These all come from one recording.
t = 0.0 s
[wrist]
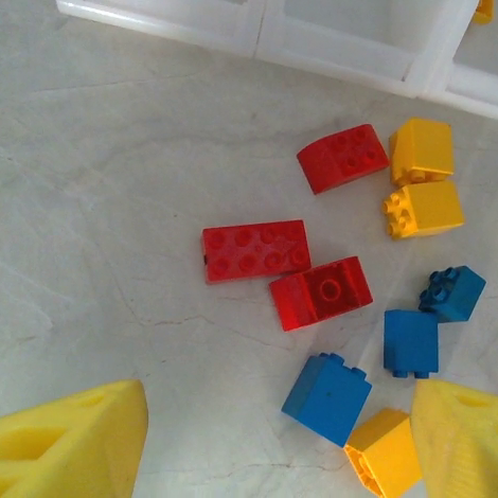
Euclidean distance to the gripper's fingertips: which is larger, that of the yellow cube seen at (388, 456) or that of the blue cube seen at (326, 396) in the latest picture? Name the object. the yellow cube
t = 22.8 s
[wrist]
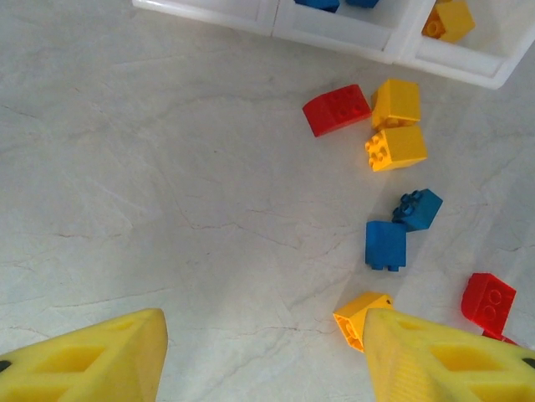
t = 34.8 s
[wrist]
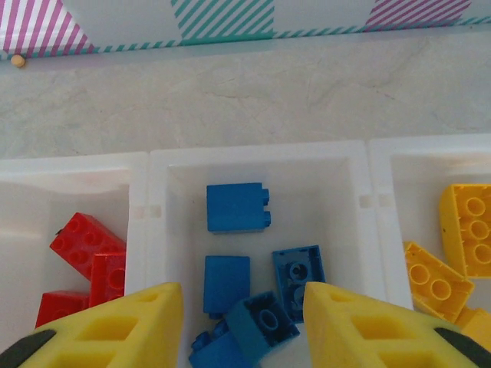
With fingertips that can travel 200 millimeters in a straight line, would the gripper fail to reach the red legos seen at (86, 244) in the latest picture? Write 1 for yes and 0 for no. 0
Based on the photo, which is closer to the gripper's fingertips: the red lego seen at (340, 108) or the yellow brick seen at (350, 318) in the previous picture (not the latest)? the yellow brick
